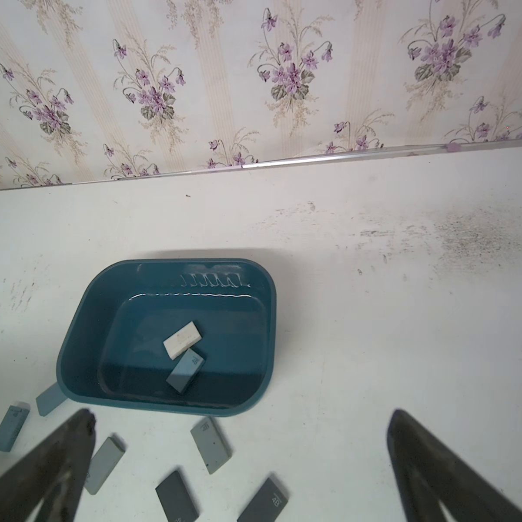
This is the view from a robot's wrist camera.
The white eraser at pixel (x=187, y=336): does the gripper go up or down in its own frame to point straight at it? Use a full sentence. For pointing at the white eraser at pixel (x=187, y=336), the required vertical shift in the end effector's frame is down.
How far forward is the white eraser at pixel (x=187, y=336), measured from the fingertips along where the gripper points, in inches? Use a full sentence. The approach depth from the fingertips to the white eraser at pixel (x=187, y=336) is about 9.2 in.
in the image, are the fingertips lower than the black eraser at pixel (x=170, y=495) No.
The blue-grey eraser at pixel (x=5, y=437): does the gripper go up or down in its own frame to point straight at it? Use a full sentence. To aim directly at the blue-grey eraser at pixel (x=5, y=437), the end effector must shift, in its own frame, down.
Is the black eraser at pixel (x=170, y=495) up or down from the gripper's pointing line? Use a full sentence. For pointing at the black eraser at pixel (x=170, y=495), the required vertical shift in the tool frame is down.
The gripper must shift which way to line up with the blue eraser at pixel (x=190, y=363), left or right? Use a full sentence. In the photo, the blue eraser at pixel (x=190, y=363) is found to the left of the gripper.
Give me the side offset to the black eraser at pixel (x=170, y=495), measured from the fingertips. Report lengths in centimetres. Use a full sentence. Measured sideways from the fingers, the position of the black eraser at pixel (x=170, y=495) is 6.6 cm to the left.
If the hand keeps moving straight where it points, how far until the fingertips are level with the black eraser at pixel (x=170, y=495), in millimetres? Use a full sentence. The approach depth from the fingertips to the black eraser at pixel (x=170, y=495) is about 100 mm.
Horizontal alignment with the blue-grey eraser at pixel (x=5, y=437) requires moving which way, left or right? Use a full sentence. Relative to the gripper, the blue-grey eraser at pixel (x=5, y=437) is on the left.
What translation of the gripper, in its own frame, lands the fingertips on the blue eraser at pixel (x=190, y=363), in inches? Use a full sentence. In gripper coordinates, the offset from the fingertips to the blue eraser at pixel (x=190, y=363) is 2.2 in to the left, 7.0 in down and 8.0 in forward.
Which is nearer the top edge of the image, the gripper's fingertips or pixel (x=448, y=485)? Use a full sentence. The gripper's fingertips are closer to the top edge than pixel (x=448, y=485).
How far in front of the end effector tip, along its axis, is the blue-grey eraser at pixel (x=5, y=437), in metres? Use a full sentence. Only counting the approach direction, the blue-grey eraser at pixel (x=5, y=437) is forward of the fingertip plane by 0.161 m.
